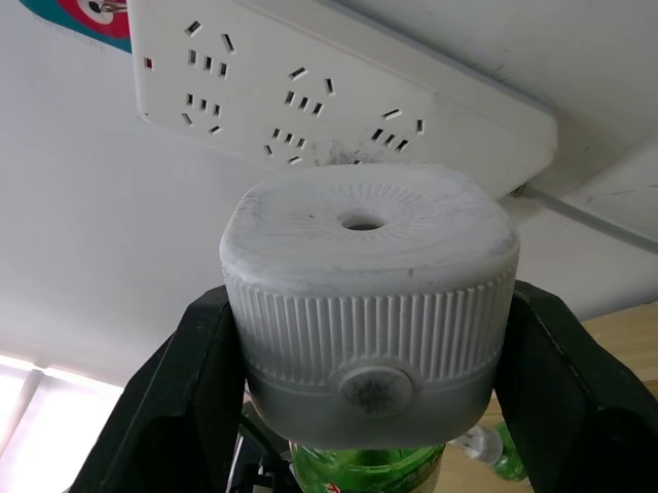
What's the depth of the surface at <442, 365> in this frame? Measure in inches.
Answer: 2.8 in
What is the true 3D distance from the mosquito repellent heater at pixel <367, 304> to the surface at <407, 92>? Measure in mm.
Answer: 119 mm
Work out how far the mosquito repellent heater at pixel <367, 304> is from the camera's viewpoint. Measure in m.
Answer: 0.064 m
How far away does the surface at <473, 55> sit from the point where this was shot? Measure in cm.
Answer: 16.5 cm
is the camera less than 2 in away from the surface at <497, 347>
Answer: no
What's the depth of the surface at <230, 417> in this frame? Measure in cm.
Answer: 7.7 cm
